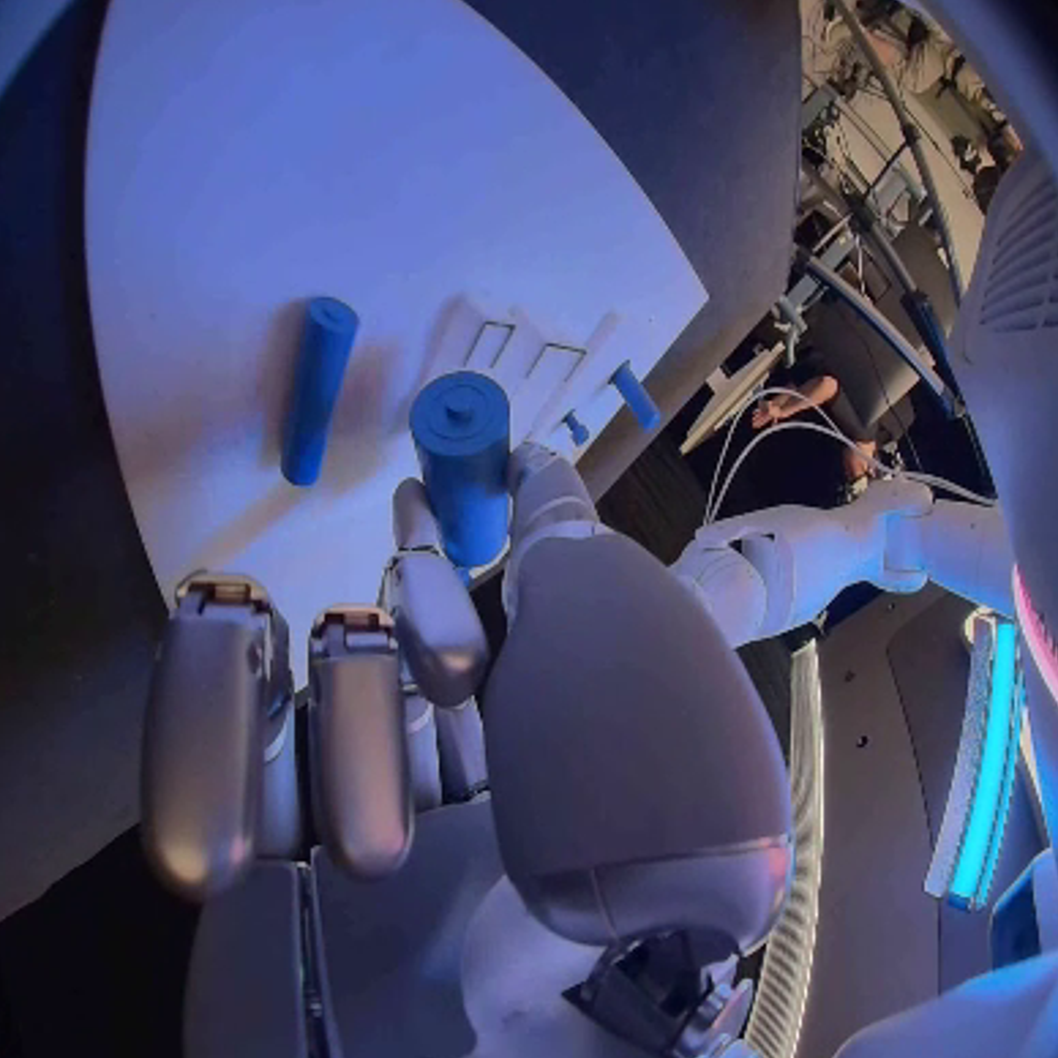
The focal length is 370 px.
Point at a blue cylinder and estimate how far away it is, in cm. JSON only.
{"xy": [328, 328], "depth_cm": 7.9}
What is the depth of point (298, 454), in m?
0.105
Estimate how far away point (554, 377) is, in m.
0.172
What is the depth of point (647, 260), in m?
0.166
